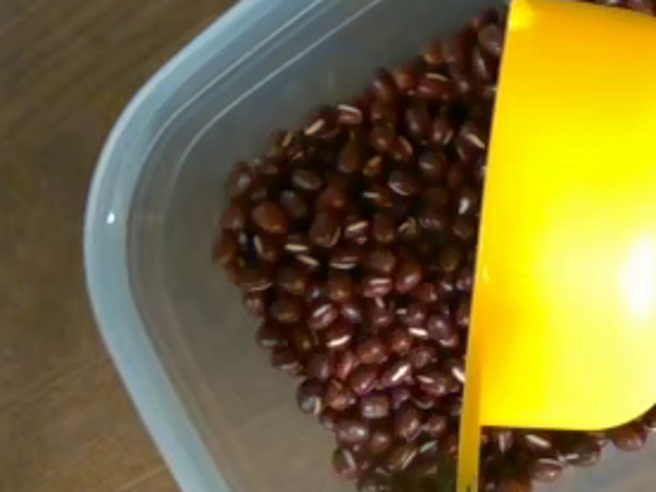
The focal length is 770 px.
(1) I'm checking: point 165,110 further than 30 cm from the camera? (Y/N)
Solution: N
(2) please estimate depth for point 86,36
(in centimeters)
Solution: Somewhere near 23.7 cm.
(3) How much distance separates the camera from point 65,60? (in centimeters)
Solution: Roughly 23.9 cm from the viewpoint.
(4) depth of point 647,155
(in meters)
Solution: Approximately 0.095 m.
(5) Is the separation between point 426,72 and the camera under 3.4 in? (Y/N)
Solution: N
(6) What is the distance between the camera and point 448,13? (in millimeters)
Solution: About 150 mm.
